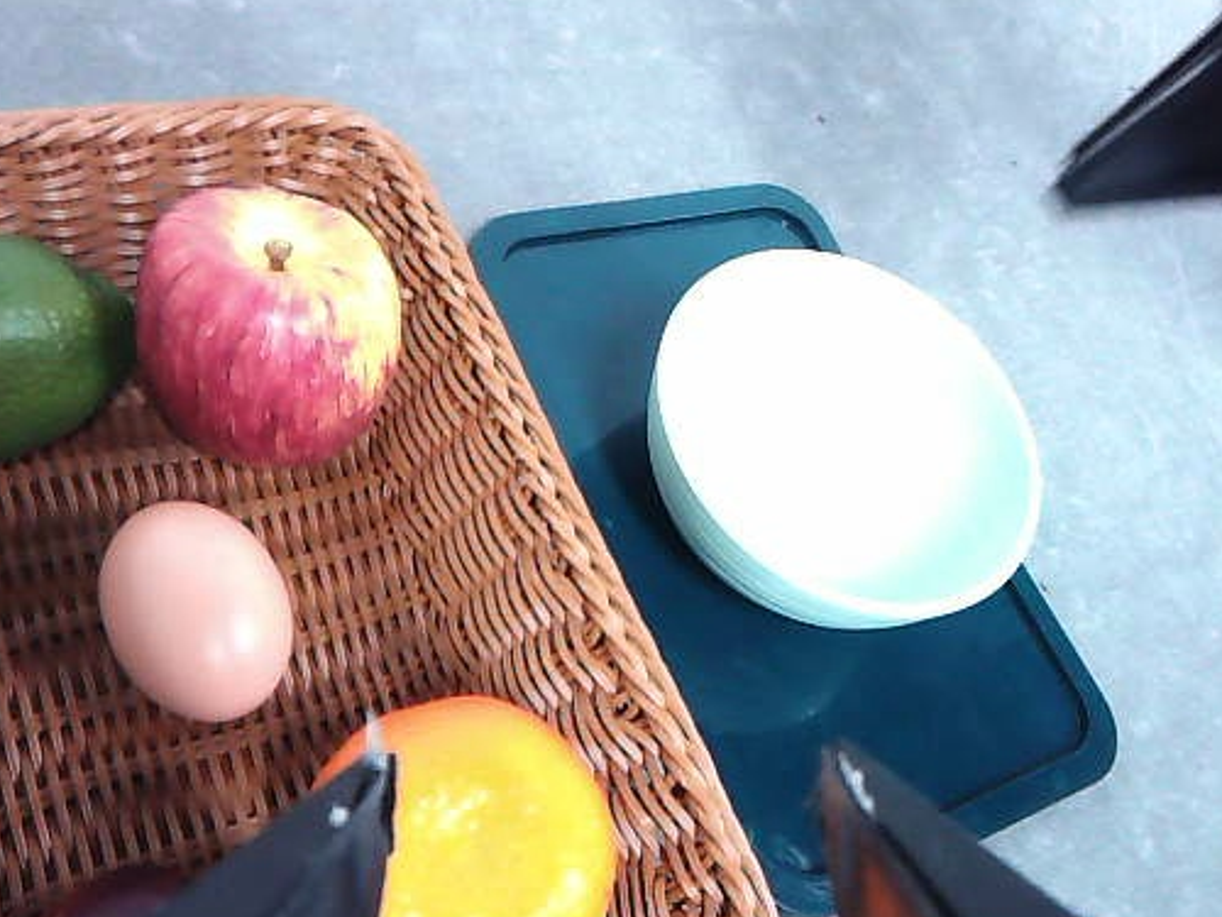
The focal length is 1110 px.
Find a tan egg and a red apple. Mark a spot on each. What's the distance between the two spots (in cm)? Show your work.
Tan egg: at (191, 595), depth ≈ 27.5 cm
Red apple: at (270, 297), depth ≈ 28.6 cm
Offset in the image plane ≈ 7.8 cm
Depth offset = 28.6 - 27.5 = 1.1 cm
Total distance = √(offset in the image plane² + depth offset²) = √(7.8² + 1.1²) = 7.9 cm
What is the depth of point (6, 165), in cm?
30.9
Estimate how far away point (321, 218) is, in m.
0.311
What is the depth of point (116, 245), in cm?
34.0
